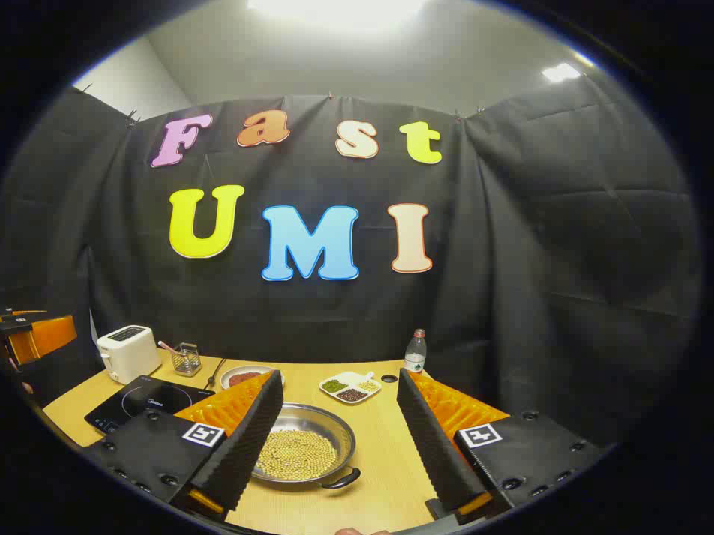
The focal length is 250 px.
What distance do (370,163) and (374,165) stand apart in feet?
0.070

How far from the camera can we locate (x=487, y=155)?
2.980ft

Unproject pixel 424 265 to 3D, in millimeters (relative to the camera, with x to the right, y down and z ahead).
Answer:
(274, -9, 944)

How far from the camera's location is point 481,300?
939 mm

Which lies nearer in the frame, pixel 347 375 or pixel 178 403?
pixel 178 403

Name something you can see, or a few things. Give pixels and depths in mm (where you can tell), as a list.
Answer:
- cooktop [142, 403]
- wooden table [379, 477]
- small glass cup [186, 359]
- bottle [415, 351]: 648 mm
- white toaster [127, 352]
- pot [304, 448]: 367 mm

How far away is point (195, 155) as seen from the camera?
74.9cm

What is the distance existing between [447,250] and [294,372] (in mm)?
801

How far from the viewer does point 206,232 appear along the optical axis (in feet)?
2.523

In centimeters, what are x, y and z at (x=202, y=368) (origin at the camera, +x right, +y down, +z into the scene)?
(-53.7, 39.9, 64.4)

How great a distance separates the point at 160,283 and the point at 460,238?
125.8 cm

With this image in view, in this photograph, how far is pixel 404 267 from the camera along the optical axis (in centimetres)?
92.9

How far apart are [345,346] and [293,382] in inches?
10.67

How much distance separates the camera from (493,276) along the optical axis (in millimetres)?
879

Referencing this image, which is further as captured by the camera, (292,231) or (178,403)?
(292,231)

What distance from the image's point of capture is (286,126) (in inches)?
32.93

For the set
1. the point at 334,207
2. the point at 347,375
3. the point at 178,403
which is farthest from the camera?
the point at 334,207

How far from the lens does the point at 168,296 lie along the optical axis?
2.396 ft
